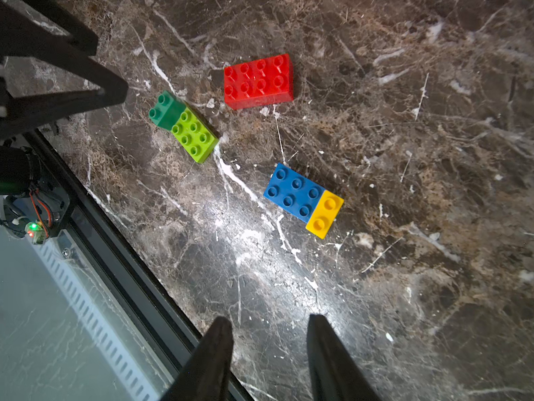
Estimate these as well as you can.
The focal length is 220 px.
> If someone crossed the lime-green brick at (191, 132) over to the gripper's opposite side, would it move right or left as seen by the camera?
right
> Held up as a printed transparency and seen from its printed side, which side of the lime-green brick at (191, 132) would the blue brick at (294, 192) be on, left or right?
right
> Suppose the gripper picks items starting from the bottom of the frame and working up. Which of the yellow brick at (329, 204) or the lime-green brick at (191, 132) does it pick first?
the yellow brick
